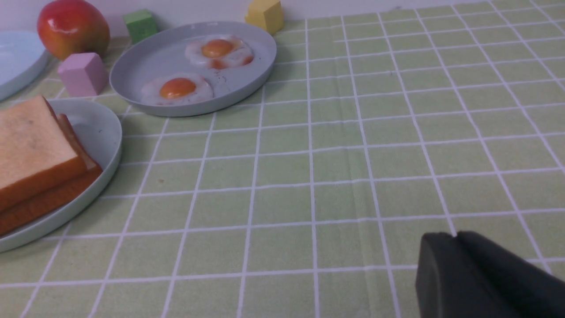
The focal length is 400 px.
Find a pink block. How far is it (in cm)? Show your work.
Pixel: (81, 71)
Edges: (73, 54), (94, 95)
Size in the image = sqrt((94 - 73)^2 + (95 - 54)^2) = 46 px
True size ≈ 5.2 cm
Distance = focal length * true size / size in the image = 400 * 5.2 / 46 = 45.2 cm
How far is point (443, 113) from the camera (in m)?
0.361
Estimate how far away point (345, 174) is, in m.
0.320
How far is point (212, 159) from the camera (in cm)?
35.2
